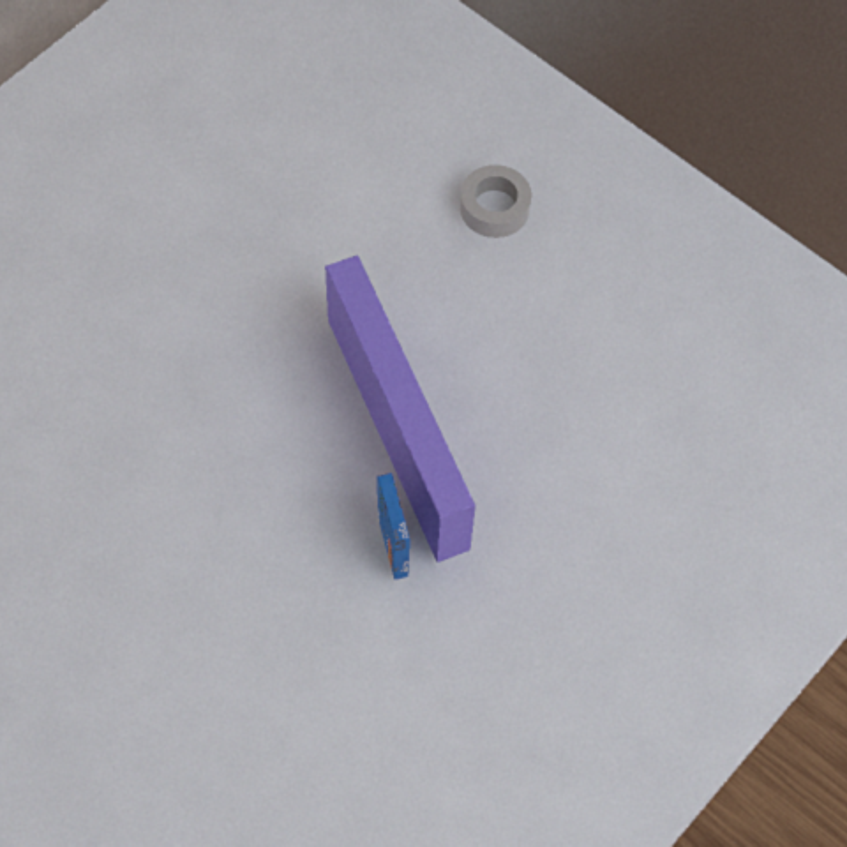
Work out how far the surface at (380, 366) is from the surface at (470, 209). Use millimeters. 185 mm
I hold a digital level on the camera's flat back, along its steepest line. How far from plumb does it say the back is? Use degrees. 63 degrees
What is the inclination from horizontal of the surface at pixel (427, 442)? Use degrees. 0 degrees
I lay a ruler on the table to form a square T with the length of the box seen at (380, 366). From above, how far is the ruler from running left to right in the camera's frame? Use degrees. 25 degrees
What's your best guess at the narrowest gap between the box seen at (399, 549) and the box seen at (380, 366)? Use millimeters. 14 mm
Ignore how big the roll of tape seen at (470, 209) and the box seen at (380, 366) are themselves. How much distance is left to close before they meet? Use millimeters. 108 mm
